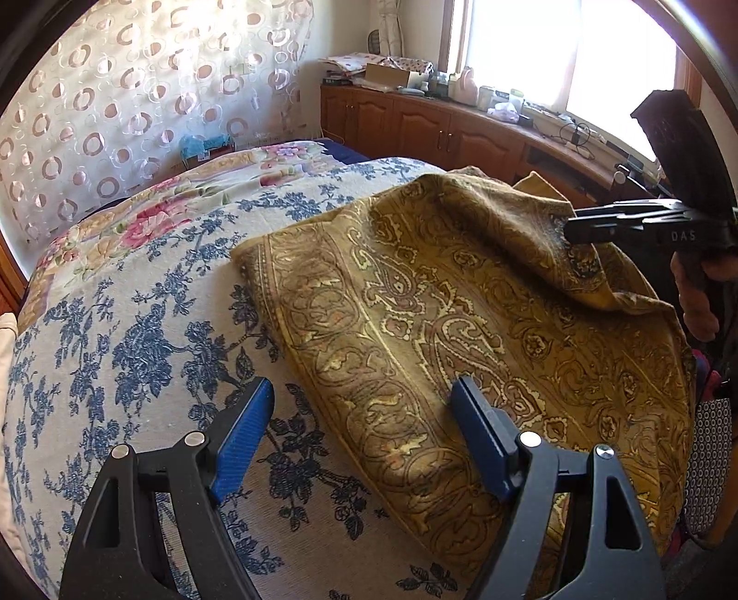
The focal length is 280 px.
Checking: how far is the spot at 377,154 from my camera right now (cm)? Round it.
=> 156 centimetres
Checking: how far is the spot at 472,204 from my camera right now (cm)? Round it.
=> 18 centimetres
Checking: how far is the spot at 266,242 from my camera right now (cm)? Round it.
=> 17 centimetres
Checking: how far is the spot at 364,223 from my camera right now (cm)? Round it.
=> 19 centimetres
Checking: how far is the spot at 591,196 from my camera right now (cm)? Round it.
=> 77 centimetres
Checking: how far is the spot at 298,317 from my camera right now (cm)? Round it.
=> 13 centimetres
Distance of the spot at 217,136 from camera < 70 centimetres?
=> no
